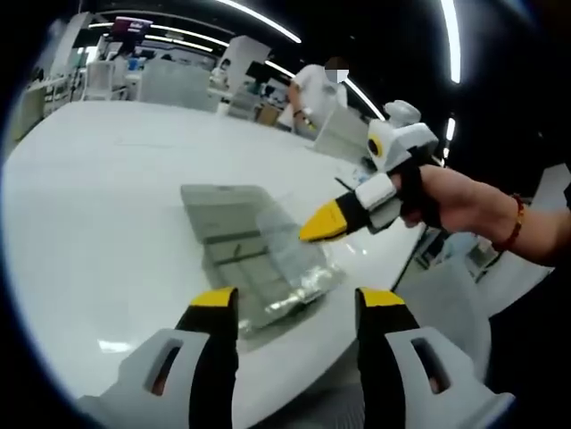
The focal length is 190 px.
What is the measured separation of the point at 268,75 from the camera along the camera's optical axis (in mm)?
3239

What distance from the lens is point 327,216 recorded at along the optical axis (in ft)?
0.54

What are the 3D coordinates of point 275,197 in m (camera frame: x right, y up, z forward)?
(-0.044, 0.026, 0.452)

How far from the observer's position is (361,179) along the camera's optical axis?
1.13 metres

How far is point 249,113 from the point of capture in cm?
287.7

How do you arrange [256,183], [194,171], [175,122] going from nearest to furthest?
[194,171] → [256,183] → [175,122]

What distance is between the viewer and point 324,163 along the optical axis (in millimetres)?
1031

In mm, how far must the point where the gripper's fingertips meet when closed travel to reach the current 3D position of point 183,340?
84

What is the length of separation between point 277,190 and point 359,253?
0.26 meters

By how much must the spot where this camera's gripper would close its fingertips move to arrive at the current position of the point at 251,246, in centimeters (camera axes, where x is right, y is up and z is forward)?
(-5.6, -0.3, 13.0)

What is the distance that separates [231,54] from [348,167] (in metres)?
4.76

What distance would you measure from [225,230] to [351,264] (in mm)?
258

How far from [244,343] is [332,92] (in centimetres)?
170.1

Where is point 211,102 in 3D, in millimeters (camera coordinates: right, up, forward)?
(-555, 715, 1059)

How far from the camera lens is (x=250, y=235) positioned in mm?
250

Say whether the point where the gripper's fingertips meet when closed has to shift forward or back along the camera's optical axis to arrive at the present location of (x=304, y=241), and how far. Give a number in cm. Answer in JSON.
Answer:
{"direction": "forward", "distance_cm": 5.2}

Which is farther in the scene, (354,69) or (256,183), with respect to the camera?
(354,69)

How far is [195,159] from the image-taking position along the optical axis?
0.43 metres

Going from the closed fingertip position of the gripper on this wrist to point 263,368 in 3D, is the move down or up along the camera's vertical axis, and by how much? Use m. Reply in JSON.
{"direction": "down", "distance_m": 0.115}

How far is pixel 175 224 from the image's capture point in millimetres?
243

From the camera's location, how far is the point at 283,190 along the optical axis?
1.648ft

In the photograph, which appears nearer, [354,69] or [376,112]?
[354,69]

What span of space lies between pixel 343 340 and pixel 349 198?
195mm

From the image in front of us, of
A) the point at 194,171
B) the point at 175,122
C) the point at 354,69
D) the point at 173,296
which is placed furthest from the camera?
the point at 354,69

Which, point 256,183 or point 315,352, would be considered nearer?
point 315,352

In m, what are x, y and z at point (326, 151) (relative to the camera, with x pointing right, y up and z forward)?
(0.227, 0.393, 1.273)

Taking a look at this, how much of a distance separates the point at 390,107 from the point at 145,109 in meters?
0.94
